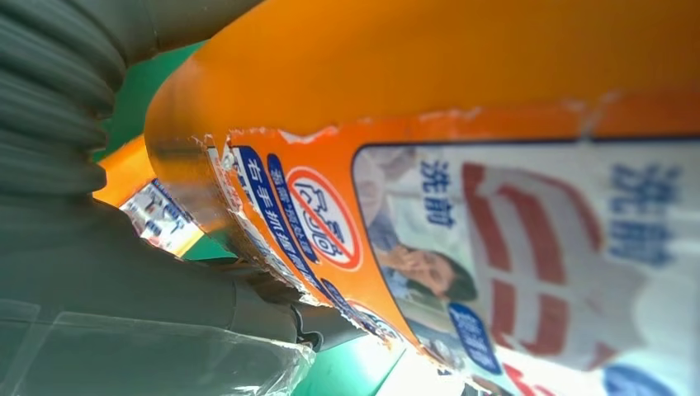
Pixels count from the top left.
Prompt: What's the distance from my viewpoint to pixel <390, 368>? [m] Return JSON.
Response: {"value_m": 0.727}

